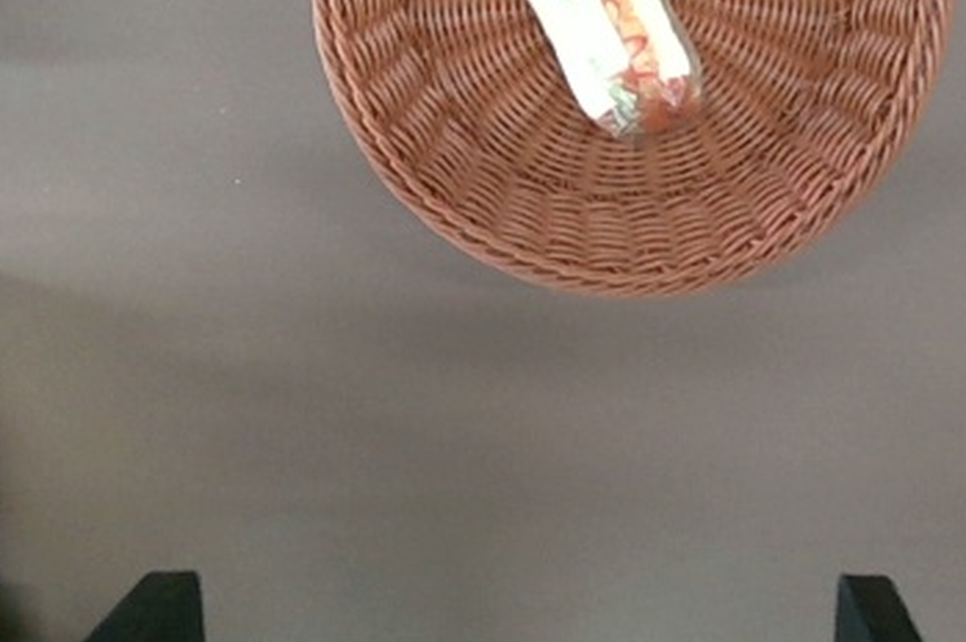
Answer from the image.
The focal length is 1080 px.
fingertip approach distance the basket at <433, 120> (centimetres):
39.0
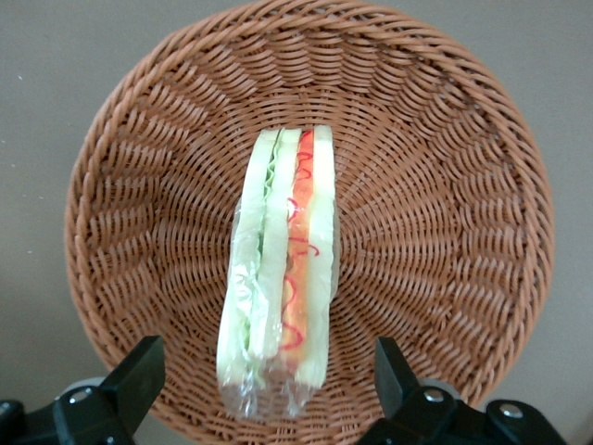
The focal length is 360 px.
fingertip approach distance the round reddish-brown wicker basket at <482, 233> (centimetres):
8.3
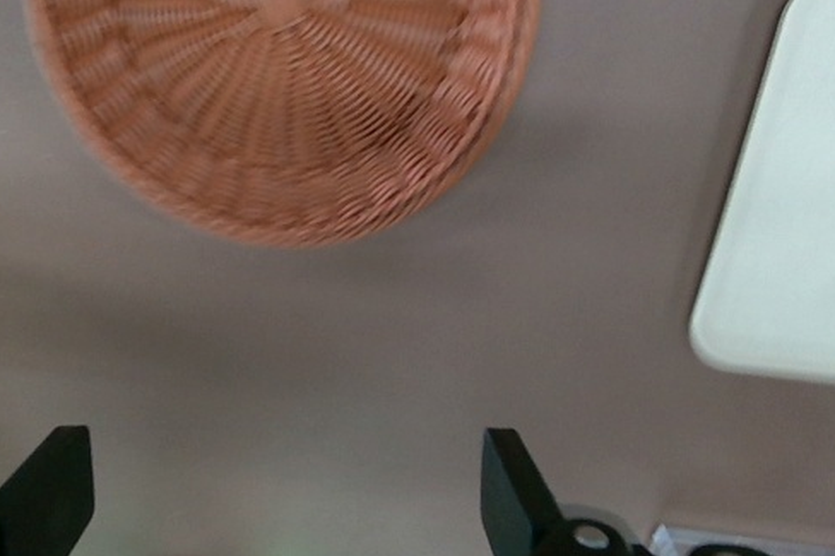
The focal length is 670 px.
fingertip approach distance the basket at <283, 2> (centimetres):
27.6
